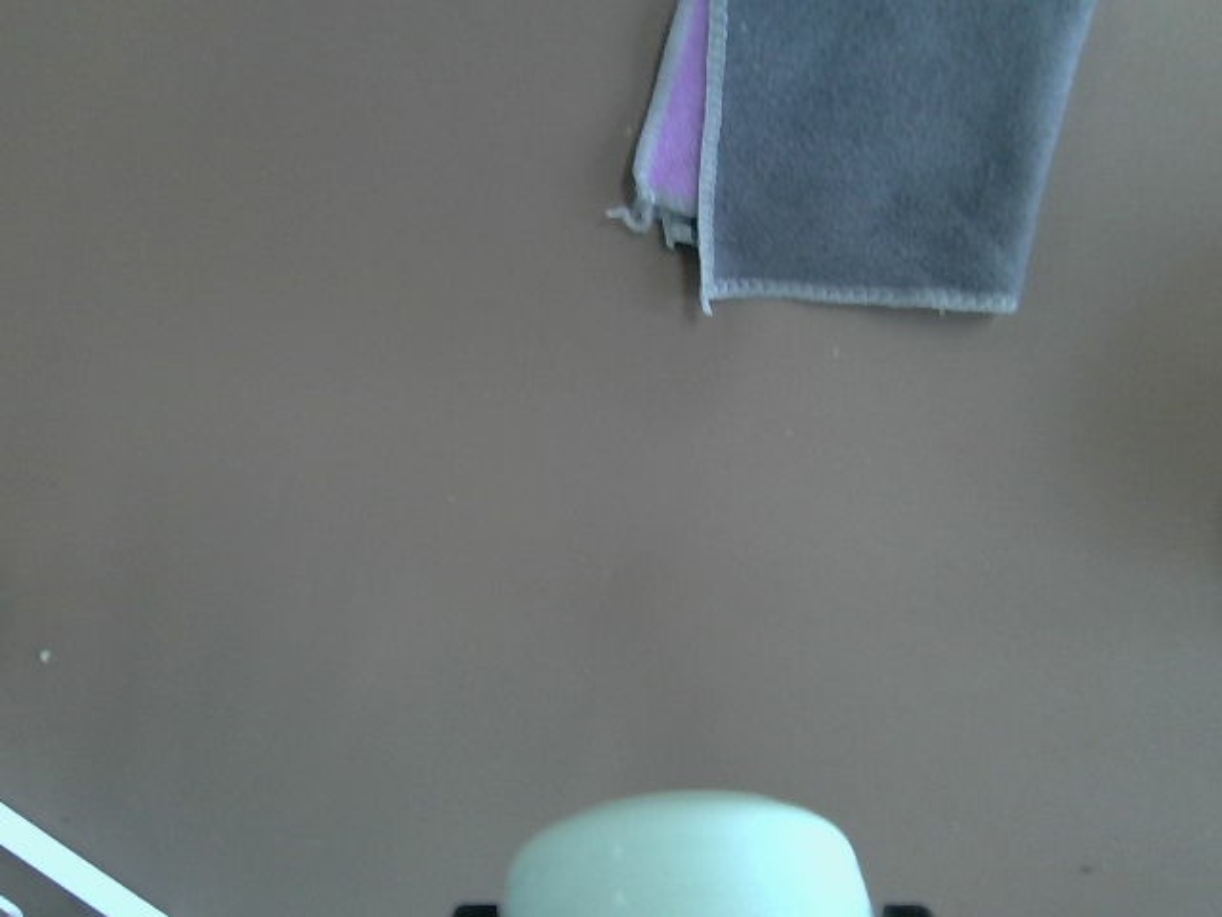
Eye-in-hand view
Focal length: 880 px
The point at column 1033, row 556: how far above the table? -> Its height is 0.0 cm.
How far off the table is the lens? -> The camera is at 30.8 cm.
